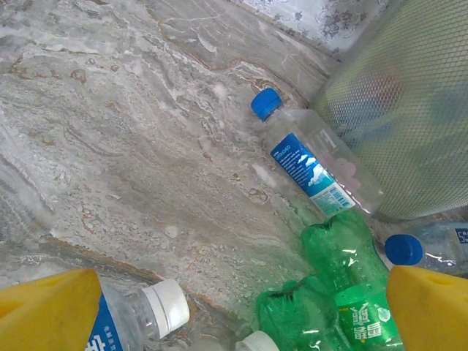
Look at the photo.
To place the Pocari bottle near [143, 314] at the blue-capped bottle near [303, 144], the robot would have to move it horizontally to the right in the image.
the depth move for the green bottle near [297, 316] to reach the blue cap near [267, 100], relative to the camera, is farther
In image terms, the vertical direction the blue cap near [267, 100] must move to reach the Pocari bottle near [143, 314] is down.
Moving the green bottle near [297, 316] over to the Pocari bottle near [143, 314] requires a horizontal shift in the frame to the left.
